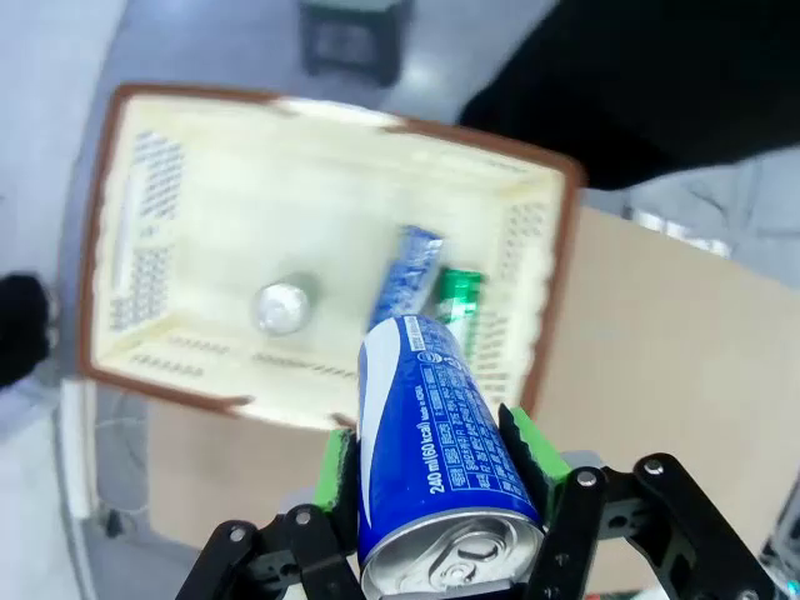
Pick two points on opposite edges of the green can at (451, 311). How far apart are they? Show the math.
Actual size ≈ 4.6 cm
Endpoints: (436, 310), (476, 315)
Size in the image = √((476 - 436)² + (315 - 310)²) = 40 px
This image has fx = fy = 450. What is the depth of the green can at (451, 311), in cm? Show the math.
Depth = focal length · actual size / size in the image = 450 · 4.6 / 40 = 51.8 cm
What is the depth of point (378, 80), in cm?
126.8
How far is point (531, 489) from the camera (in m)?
0.110
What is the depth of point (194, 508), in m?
0.564
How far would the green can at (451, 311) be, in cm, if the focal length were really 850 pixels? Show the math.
Depth = focal length · actual size / size in the image = 850 · 4.6 / 40 = 97.7 cm
